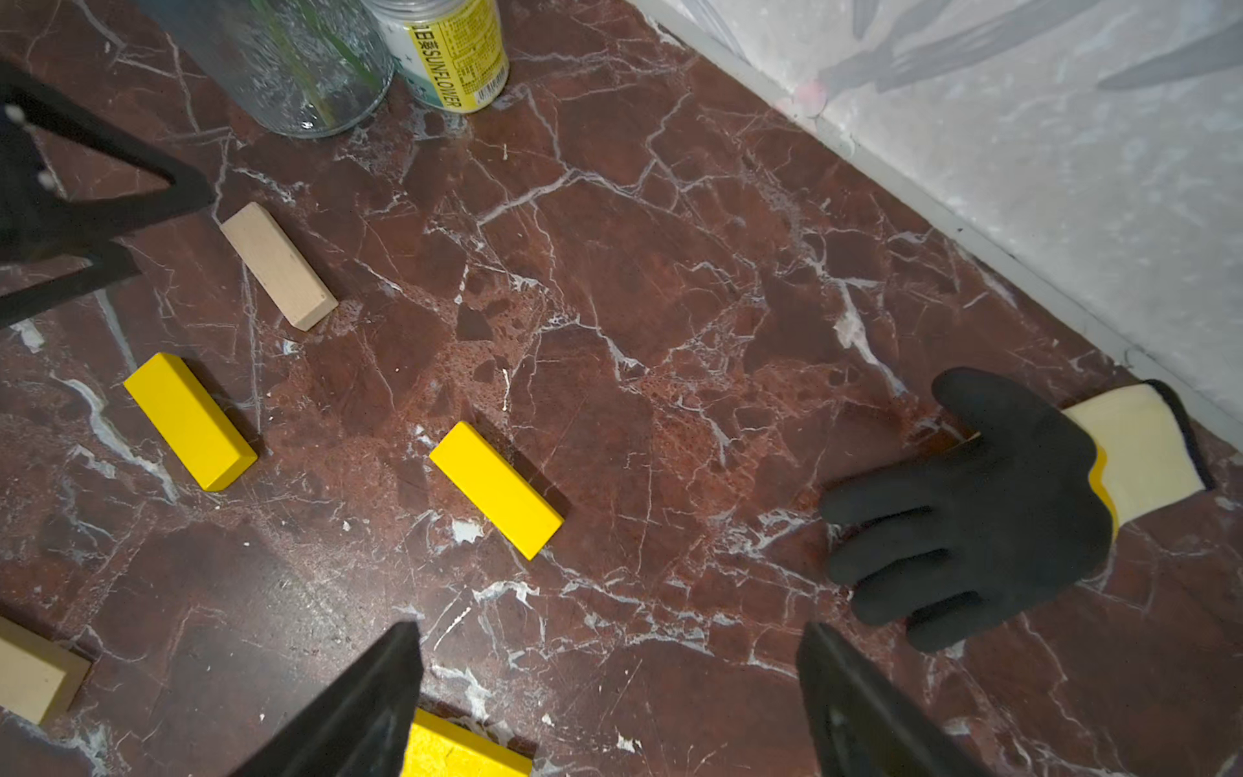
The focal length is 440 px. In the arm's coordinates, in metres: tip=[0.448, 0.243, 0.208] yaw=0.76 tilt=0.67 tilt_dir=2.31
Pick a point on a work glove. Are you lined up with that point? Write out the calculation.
Work glove: at (975, 513)
Where the gripper would land, going straight down: (604, 537)
Offset right in the image ≈ 0.226 m
Offset up in the image ≈ 0.018 m
Image right, in the arm's axes = (cos(yaw), sin(yaw)) = (cos(0.76), sin(0.76)) = (0.725, 0.689)
Image up, in the arm's axes = (-sin(yaw), cos(yaw)) = (-0.689, 0.725)
Move = offset right · image right + offset up · image up = 0.226 · (0.725, 0.689) + 0.018 · (-0.689, 0.725) = (0.151, 0.169) m
New position = tip + move = (0.448, 0.243) + (0.151, 0.169) = (0.599, 0.412) m
Length of the move = √(0.151² + 0.169²) = 0.227 m
Lined up (within 0.02 m)? 0.227 ≥ 0.02, so no
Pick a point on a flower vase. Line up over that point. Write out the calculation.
Flower vase: at (296, 66)
Where the gripper would land, going straight down: (604, 537)
Offset right in the image ≈ -0.201 m
Offset up in the image ≈ 0.274 m
Image right, in the arm's axes = (cos(yaw), sin(yaw)) = (cos(0.76), sin(0.76)) = (0.725, 0.689)
Image up, in the arm's axes = (-sin(yaw), cos(yaw)) = (-0.689, 0.725)
Move = offset right · image right + offset up · image up = -0.201 · (0.725, 0.689) + 0.274 · (-0.689, 0.725) = (-0.335, 0.060) m
New position = tip + move = (0.448, 0.243) + (-0.335, 0.060) = (0.113, 0.303) m
Length of the move = √((-0.335)² + 0.060²) = 0.340 m
Lined up to begin with (within 0.02 m)? 0.340 ≥ 0.02, so no
